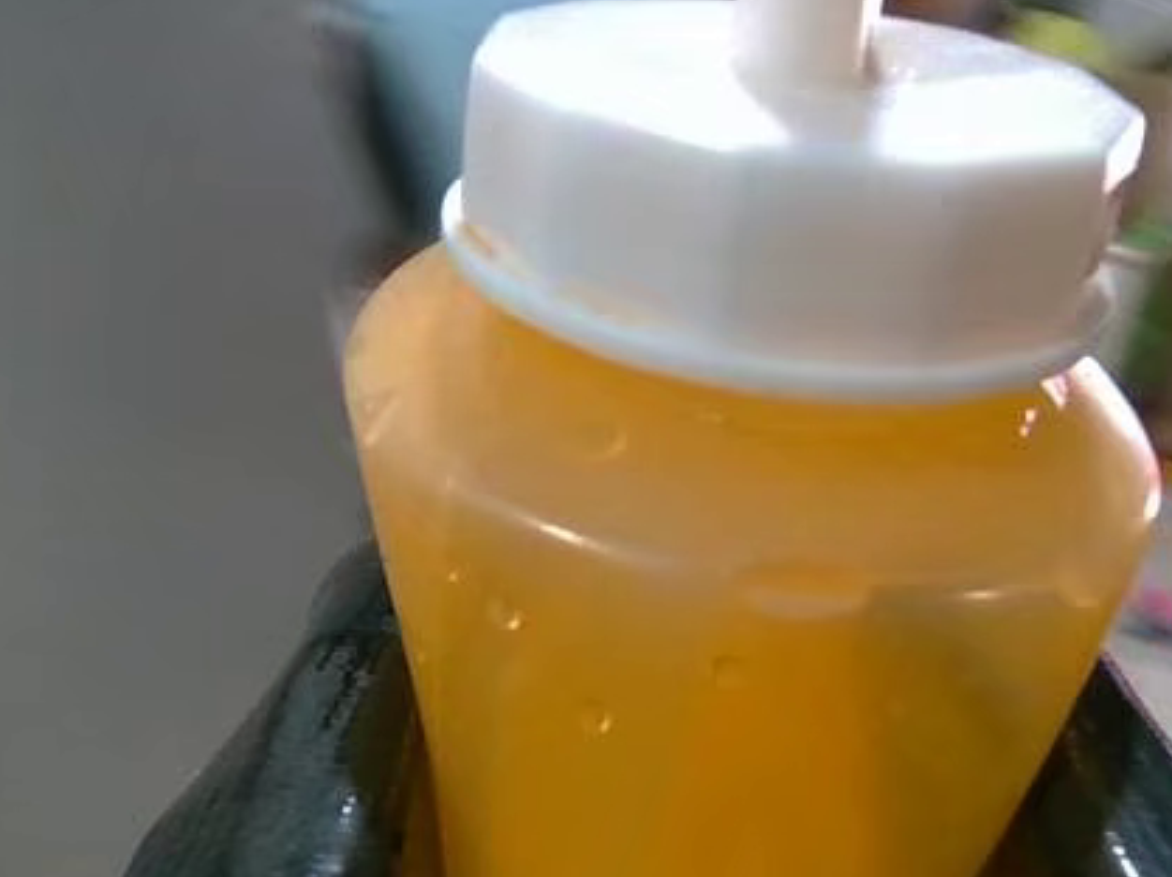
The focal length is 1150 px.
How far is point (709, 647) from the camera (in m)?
0.05
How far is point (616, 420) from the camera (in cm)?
5.7
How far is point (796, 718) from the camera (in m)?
0.06
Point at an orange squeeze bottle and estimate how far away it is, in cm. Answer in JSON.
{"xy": [737, 712], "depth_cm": 5.6}
